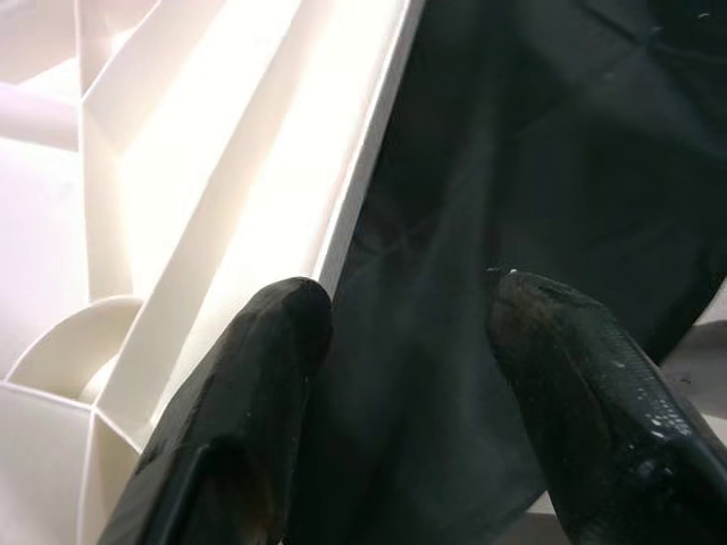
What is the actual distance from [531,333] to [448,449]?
0.077 m

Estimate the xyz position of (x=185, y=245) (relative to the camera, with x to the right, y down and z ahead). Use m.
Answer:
(-0.050, -0.007, 0.126)

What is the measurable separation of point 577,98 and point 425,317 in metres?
0.145

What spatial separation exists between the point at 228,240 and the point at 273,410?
8.8 centimetres

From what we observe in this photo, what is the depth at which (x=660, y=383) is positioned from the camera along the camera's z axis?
0.198ft

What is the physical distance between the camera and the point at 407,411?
144 mm

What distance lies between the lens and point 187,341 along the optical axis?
11.9 cm

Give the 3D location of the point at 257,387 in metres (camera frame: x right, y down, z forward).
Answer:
(-0.015, 0.016, 0.063)

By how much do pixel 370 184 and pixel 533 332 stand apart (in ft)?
0.385

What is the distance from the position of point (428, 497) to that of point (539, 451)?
7.3 centimetres

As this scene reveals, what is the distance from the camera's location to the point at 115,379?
99 millimetres

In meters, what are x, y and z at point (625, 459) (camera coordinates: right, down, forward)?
(0.032, 0.023, 0.057)

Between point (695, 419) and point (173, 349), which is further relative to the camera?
point (173, 349)

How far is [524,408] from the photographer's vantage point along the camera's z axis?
8.1cm

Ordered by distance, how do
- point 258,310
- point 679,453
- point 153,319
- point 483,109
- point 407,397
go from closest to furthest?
point 679,453 → point 258,310 → point 153,319 → point 407,397 → point 483,109

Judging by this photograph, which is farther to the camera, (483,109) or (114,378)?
(483,109)

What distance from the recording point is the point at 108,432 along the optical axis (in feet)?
0.303

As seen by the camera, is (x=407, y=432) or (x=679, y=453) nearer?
(x=679, y=453)

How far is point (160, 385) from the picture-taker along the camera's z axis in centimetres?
10.7

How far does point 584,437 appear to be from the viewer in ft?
0.206

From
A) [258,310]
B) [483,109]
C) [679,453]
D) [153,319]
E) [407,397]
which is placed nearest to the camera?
[679,453]

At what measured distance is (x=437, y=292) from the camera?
0.161m
